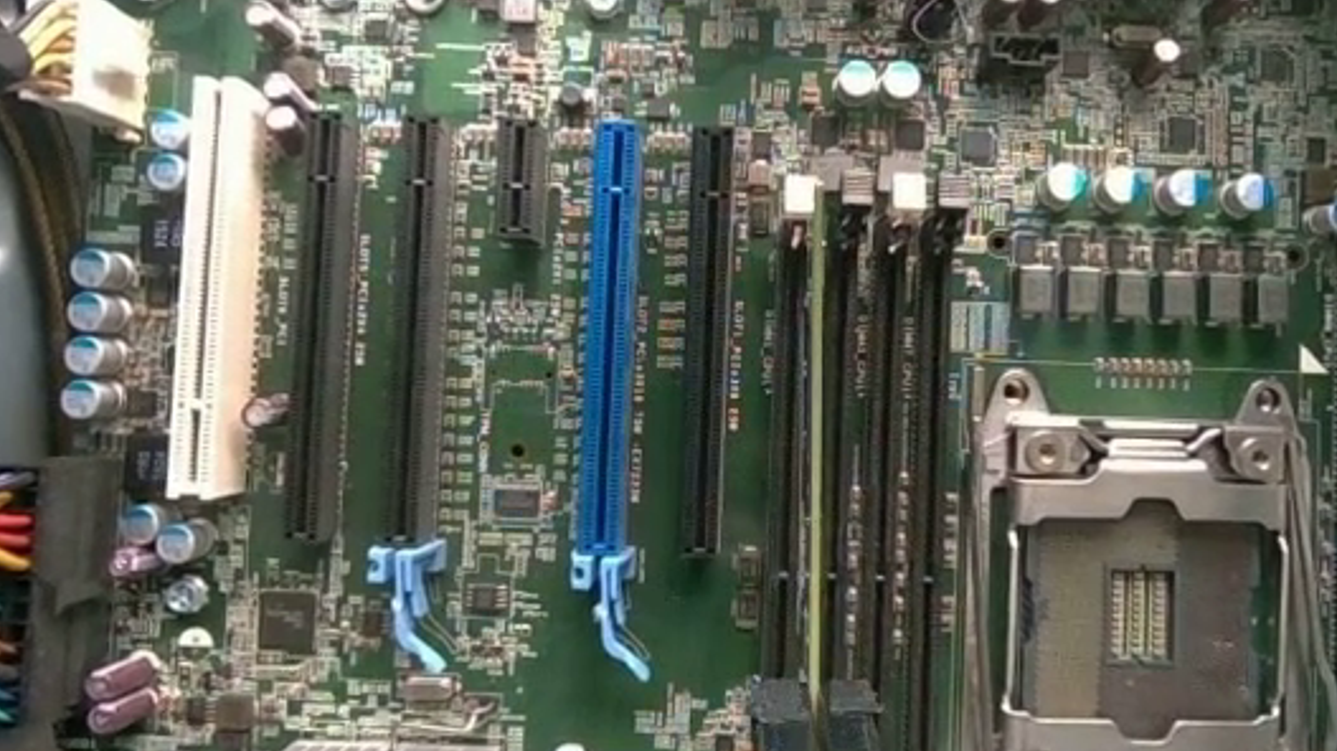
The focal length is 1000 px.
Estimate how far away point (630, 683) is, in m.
0.215
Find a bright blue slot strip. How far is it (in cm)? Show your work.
Location: (600, 567)
Endpoints: (602, 123), (610, 655)
Size in pixels = sqrt((610 - 602)^2 + (655 - 123)^2) = 532 px
Real size: about 11.0 cm
Distance from the camera = focal length * real size / size in pixels = 1000 * 11.0 / 532 = 20.7 cm
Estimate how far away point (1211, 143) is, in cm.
22.5
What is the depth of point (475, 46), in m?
0.221
